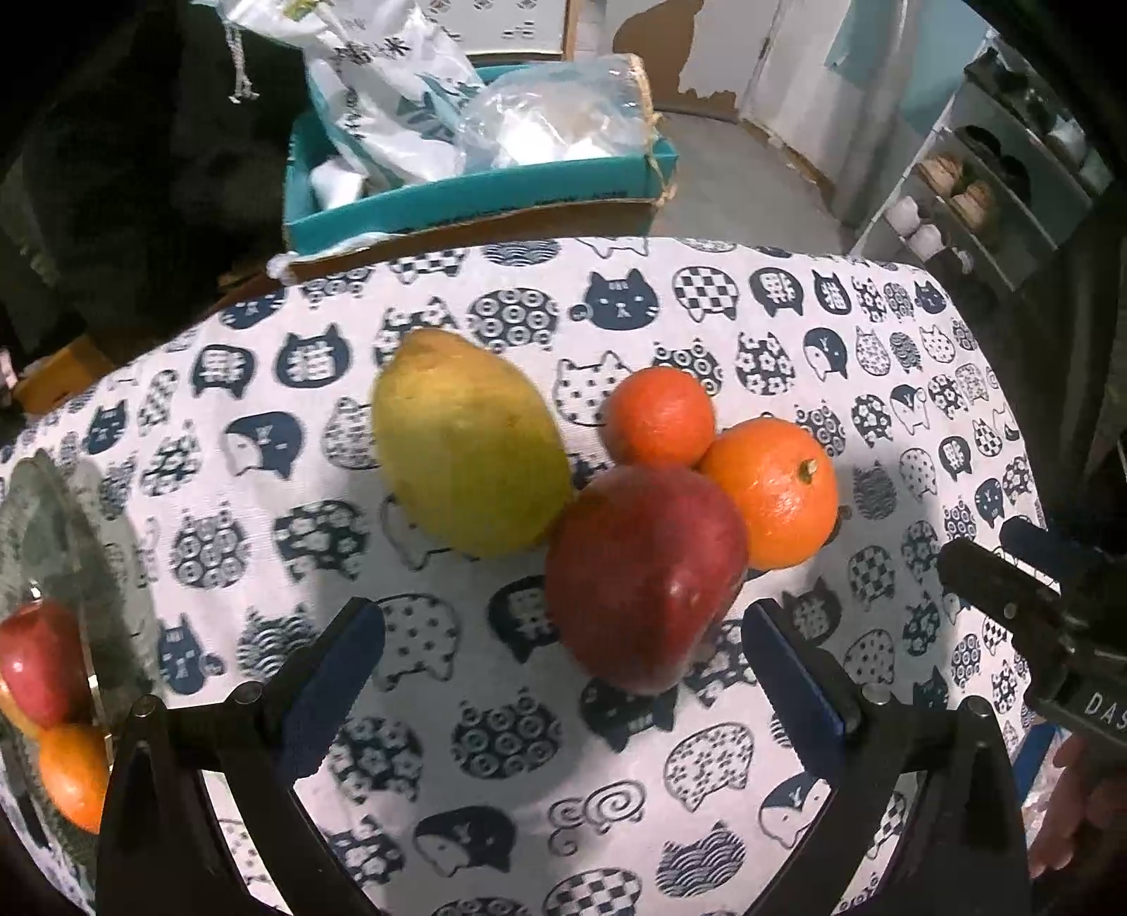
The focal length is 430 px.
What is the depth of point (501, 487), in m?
0.124
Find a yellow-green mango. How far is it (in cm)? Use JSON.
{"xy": [469, 444], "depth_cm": 11.9}
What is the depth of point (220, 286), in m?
0.493
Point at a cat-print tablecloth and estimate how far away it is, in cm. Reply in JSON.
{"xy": [494, 740], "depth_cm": 14.0}
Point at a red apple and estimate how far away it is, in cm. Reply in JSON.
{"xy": [645, 578], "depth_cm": 11.1}
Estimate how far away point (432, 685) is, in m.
0.143
